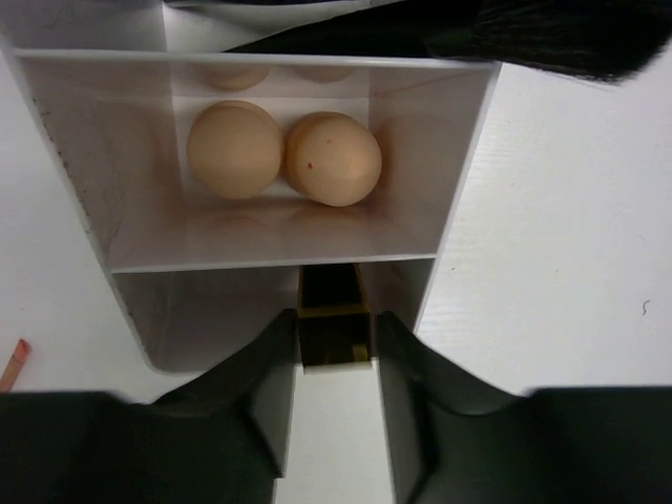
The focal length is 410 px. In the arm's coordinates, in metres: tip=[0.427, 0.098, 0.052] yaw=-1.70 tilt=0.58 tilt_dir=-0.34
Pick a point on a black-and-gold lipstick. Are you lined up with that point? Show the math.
Black-and-gold lipstick: at (334, 329)
Going straight down, the gripper lands at: (335, 317)
Error right in the picture ≈ -0.002 m
Error up in the picture ≈ 0.004 m
Picture right, in the arm's axes = (cos(yaw), sin(yaw)) = (cos(-1.70), sin(-1.70)) = (-0.129, -0.992)
Picture up, in the arm's axes = (-sin(yaw), cos(yaw)) = (0.992, -0.129)
Move = error right * picture right + error up * picture up = -0.002 * (-0.129, -0.992) + 0.004 * (0.992, -0.129) = (0.004, 0.001) m
Goal = tip + move = (0.427, 0.098) + (0.004, 0.001) = (0.431, 0.099) m
Length of the move = sqrt(0.004^2 + 0.001^2) = 0.004 m
Lined up (within 0.02 m)? 0.004 < 0.02, so yes
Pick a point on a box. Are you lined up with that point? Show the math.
Box: at (425, 168)
Going straight down, the gripper lands at: (335, 317)
Error right in the picture ≈ 0.026 m
Error up in the picture ≈ 0.053 m
Picture right, in the arm's axes = (cos(yaw), sin(yaw)) = (cos(-1.70), sin(-1.70)) = (-0.129, -0.992)
Picture up, in the arm's axes = (-sin(yaw), cos(yaw)) = (0.992, -0.129)
Move = error right * picture right + error up * picture up = 0.026 * (-0.129, -0.992) + 0.053 * (0.992, -0.129) = (0.049, -0.033) m
Goal = tip + move = (0.427, 0.098) + (0.049, -0.033) = (0.476, 0.065) m
Length of the move = sqrt(0.049^2 + (-0.033)^2) = 0.059 m
Lined up (within 0.02 m)? 0.059 >= 0.02, so no
